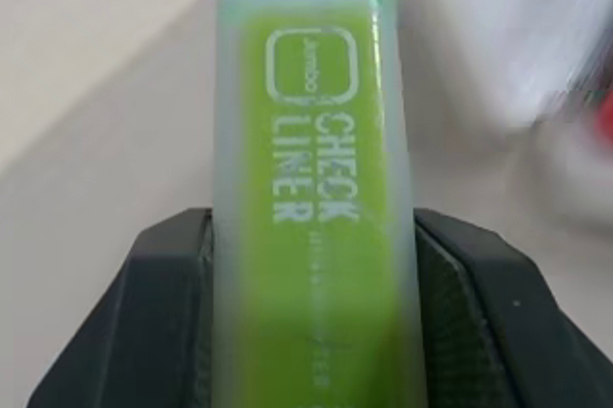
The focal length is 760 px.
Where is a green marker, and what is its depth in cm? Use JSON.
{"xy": [321, 385], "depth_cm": 8.0}
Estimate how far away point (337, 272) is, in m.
0.082
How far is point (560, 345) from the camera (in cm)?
6.4
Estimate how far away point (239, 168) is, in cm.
8.8
